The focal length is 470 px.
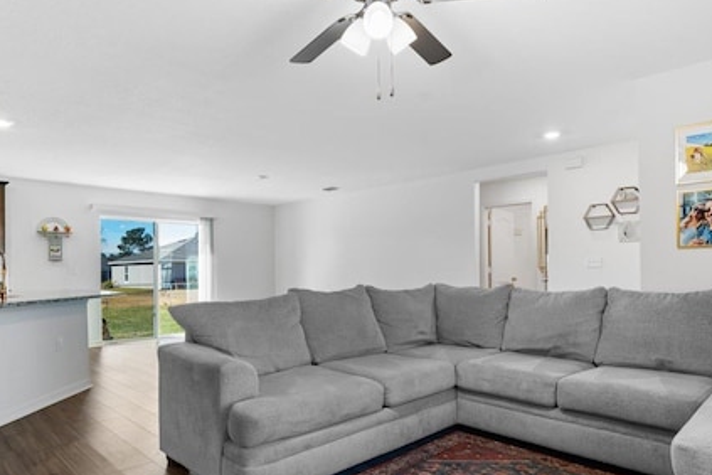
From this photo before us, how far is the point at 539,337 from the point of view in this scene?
10.7ft

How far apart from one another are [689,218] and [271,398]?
9.69 feet

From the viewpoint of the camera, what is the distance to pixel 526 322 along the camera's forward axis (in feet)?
11.1

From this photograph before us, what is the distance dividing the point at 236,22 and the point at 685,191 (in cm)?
304

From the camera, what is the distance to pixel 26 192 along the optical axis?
21.7ft

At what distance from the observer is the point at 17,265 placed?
6.45m

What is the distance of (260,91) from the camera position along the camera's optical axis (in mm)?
3599

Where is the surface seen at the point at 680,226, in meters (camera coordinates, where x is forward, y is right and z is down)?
(3.19, 2.21, -0.07)

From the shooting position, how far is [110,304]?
751 cm

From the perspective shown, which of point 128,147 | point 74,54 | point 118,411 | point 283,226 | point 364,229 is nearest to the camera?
point 74,54

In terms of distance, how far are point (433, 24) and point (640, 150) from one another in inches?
72.9

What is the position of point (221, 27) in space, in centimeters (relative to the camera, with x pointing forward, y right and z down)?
(264, -73, -113)

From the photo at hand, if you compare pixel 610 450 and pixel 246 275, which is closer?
pixel 610 450

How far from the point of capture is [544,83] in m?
3.53

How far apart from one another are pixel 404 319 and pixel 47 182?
19.3 ft

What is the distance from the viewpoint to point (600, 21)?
2626mm

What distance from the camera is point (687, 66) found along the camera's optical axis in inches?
128

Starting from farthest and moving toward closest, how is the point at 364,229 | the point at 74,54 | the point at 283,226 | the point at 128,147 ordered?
1. the point at 283,226
2. the point at 364,229
3. the point at 128,147
4. the point at 74,54

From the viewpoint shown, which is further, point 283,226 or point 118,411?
point 283,226

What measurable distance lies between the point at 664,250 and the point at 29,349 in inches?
193

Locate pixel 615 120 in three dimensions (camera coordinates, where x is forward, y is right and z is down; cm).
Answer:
(449, 245, -109)

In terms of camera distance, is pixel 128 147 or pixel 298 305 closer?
pixel 298 305

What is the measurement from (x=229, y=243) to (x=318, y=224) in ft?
5.77
